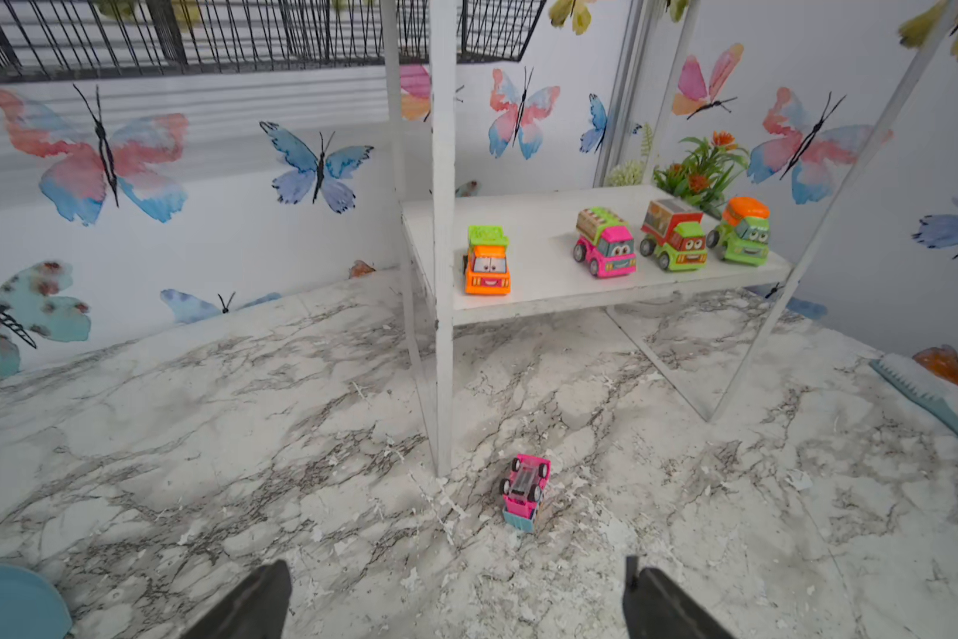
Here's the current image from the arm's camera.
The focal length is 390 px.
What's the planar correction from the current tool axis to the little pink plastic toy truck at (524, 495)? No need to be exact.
Right by 6 cm, down by 14 cm.
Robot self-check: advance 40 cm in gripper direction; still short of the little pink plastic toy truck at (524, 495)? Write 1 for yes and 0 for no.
0
